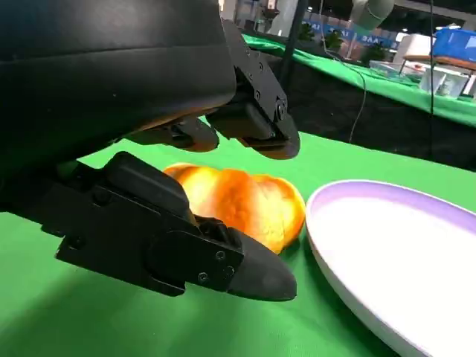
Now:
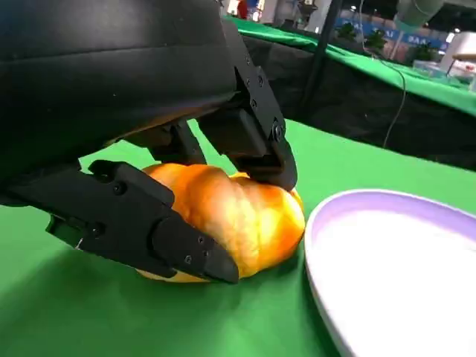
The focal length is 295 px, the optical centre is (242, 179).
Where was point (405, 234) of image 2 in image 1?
[380, 215]
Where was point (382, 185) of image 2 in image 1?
[356, 176]
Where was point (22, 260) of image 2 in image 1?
hidden
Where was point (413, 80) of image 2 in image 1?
[371, 80]
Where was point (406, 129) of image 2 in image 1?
[368, 125]
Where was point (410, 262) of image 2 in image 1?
[387, 237]
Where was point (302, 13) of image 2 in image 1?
[265, 16]
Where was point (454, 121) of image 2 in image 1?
[409, 116]
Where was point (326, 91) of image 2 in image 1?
[294, 92]
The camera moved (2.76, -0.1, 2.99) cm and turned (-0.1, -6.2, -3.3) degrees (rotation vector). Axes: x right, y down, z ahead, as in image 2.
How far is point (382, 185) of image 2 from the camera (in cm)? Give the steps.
Match in image 1: (356, 176)
Lens distortion: small
Corrected for the turn = (356, 176) rotated by (0.1, 6.2, 3.3) degrees = (394, 183)
Shift in x = 394 - 382 = 12 px
Pixels from centre = 394 - 242 = 152 px
Depth = (focal length × move right - pixels from centre × move ahead) / shift = (295 × 2.76 - 152 × 2.99) / 12 = (814.2 - 454.48) / 12 = 359.72 / 12 = 30.0 cm
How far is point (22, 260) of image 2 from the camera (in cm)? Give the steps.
Match in image 1: hidden, so can't triangulate
Estimated depth ≈ 13.6 cm
